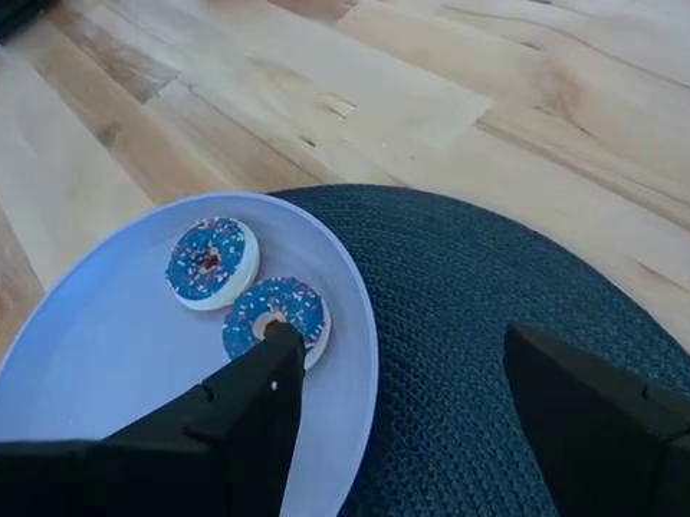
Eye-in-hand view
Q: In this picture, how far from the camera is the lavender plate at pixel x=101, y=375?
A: ~23.9 cm
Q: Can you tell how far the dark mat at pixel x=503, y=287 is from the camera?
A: ~19.8 cm
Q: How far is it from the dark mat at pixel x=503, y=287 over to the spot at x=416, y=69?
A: ~15.7 cm
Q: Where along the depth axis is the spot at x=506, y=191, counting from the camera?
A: ~22.4 cm
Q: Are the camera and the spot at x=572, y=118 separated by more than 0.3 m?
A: No
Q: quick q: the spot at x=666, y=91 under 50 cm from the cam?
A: Yes
